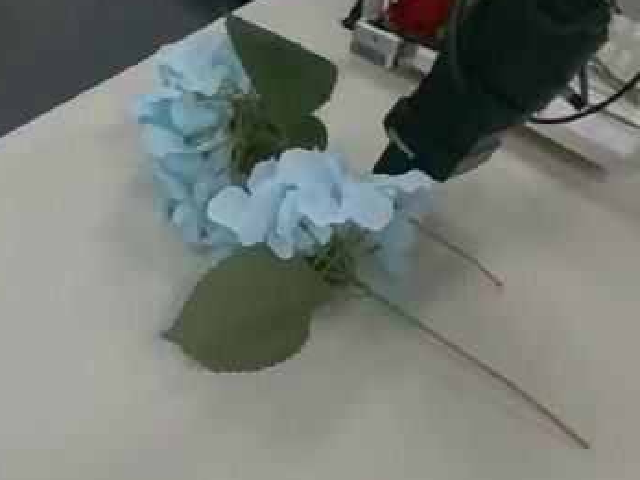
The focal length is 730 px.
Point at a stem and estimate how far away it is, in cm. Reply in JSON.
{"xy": [369, 290], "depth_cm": 51.1}
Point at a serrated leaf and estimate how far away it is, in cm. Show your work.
Location: (251, 307)
Edges: (213, 370), (285, 261)
Apparent size = √((285 - 213)² + (370 - 261)²) = 131 px
Real size ≈ 8.2 cm
Depth = focal length × real size / apparent size = 730 × 8.2 / 131 = 45.7 cm
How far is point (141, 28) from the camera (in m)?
2.094
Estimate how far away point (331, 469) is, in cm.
42.5
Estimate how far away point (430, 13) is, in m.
0.780
